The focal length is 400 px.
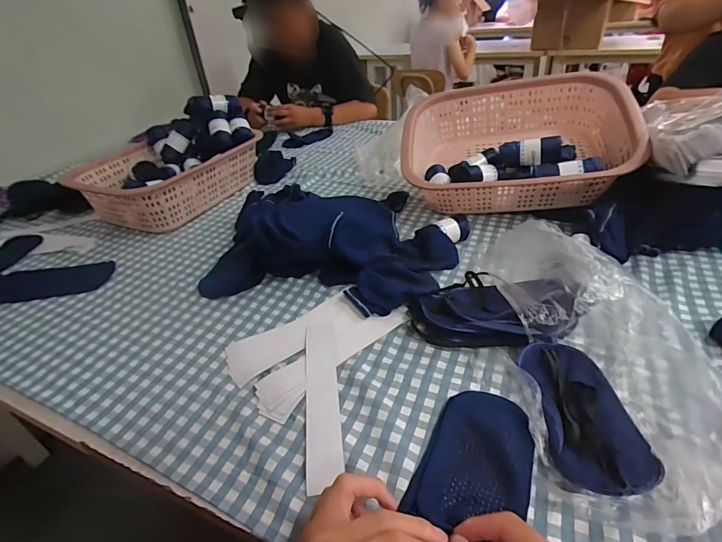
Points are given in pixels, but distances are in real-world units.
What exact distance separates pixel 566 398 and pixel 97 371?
20.96 inches

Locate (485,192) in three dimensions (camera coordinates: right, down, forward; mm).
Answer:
(208, -132, 666)

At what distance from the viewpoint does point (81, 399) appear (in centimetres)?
45.3

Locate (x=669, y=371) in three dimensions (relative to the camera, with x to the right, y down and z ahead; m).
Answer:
(0.325, 0.105, 0.419)

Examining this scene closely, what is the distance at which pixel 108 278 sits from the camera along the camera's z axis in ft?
2.185

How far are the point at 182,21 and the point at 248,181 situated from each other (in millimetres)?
958

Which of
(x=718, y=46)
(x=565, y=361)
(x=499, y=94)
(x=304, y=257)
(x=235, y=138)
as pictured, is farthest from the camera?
(x=718, y=46)

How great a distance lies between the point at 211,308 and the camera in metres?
0.572

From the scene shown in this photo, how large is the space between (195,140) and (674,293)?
927 mm

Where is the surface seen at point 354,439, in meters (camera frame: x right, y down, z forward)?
(-0.007, 0.162, 0.384)

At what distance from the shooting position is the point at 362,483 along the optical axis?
0.982ft

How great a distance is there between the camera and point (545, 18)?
224.6cm

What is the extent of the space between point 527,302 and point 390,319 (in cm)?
16.7

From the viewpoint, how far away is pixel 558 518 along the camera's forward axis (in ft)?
1.042

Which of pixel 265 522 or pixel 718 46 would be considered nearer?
pixel 265 522

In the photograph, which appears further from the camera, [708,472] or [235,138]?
[235,138]

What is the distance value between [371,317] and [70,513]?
3.598 feet

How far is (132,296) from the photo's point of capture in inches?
24.01

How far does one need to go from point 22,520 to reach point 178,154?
3.215 feet

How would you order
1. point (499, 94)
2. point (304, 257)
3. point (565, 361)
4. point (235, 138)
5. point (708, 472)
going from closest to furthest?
point (708, 472) → point (565, 361) → point (304, 257) → point (499, 94) → point (235, 138)

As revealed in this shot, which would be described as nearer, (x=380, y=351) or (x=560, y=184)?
(x=380, y=351)

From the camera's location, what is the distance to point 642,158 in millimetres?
594

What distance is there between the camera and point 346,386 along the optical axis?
0.439 metres
